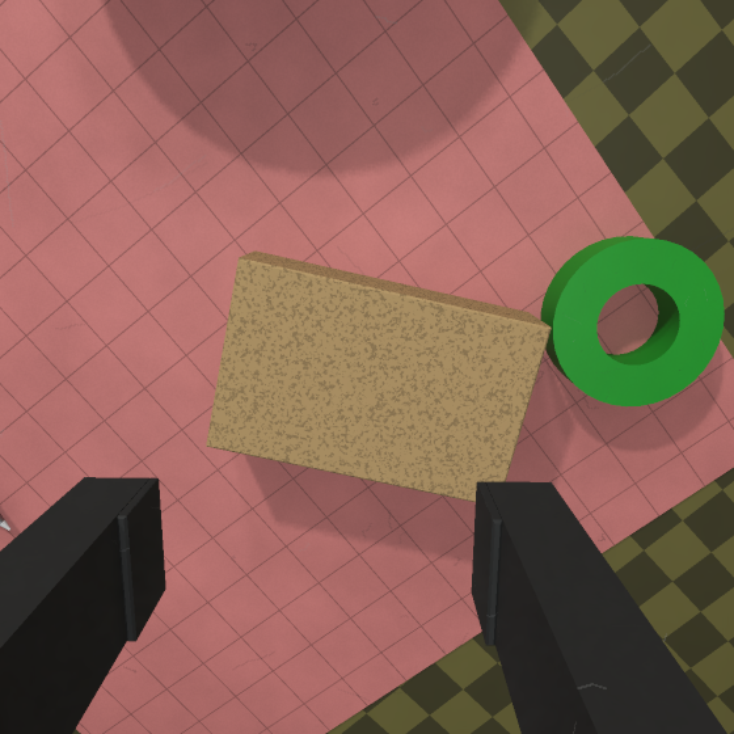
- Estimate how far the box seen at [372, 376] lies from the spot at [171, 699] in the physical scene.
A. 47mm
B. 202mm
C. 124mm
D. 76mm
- B.
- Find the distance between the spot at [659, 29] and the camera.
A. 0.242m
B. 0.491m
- A.
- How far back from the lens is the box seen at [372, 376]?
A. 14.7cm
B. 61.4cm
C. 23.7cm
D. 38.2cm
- C.
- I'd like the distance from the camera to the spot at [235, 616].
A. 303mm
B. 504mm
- A.
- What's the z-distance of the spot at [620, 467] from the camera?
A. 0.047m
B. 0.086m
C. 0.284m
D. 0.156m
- C.
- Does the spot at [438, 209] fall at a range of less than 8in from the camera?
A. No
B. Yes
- A.
